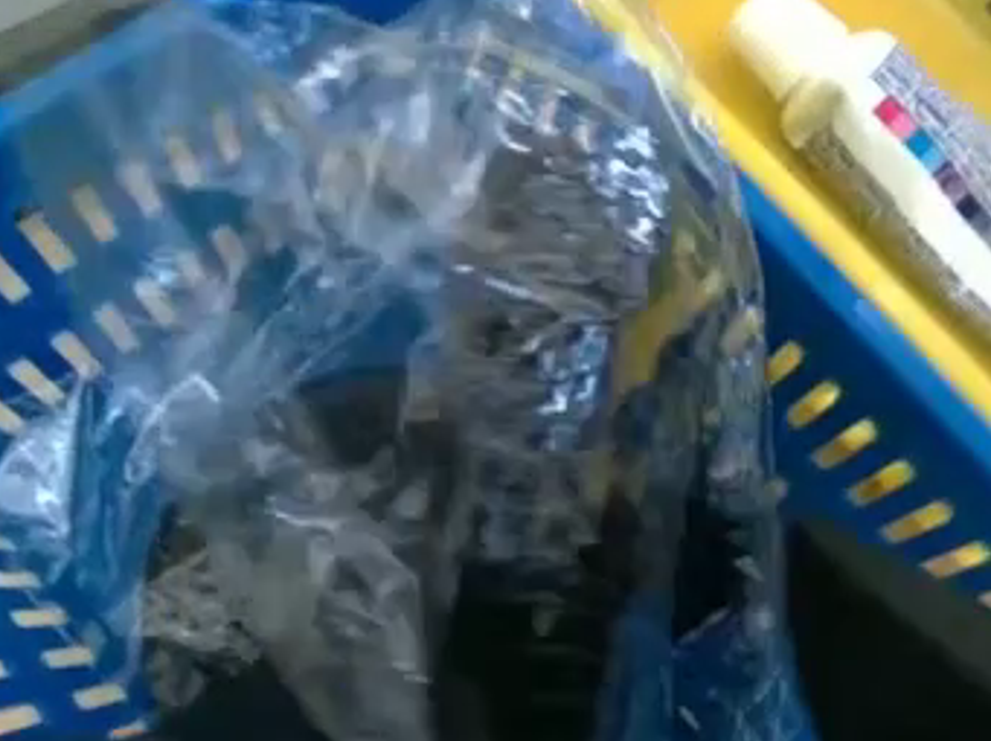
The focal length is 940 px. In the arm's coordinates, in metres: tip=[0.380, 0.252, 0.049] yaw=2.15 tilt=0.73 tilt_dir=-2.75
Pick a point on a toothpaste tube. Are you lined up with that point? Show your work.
Toothpaste tube: at (940, 167)
Going straight down, the gripper lands at: (627, 546)
Gap right in the picture ≈ 0.068 m
Gap up in the picture ≈ 0.076 m
Picture right, in the arm's axes = (cos(yaw), sin(yaw)) = (cos(2.15), sin(2.15)) = (-0.547, 0.837)
Picture up, in the arm's axes = (-sin(yaw), cos(yaw)) = (-0.837, -0.547)
Move = gap right × picture right + gap up × picture up = 0.068 × (-0.547, 0.837) + 0.076 × (-0.837, -0.547) = (-0.101, 0.015) m
Target = tip + move = (0.380, 0.252) + (-0.101, 0.015) = (0.279, 0.267) m
Distance to move = √((-0.101)² + 0.015²) = 0.102 m
Lined up (within 0.02 m)? 0.102 ≥ 0.02, so no
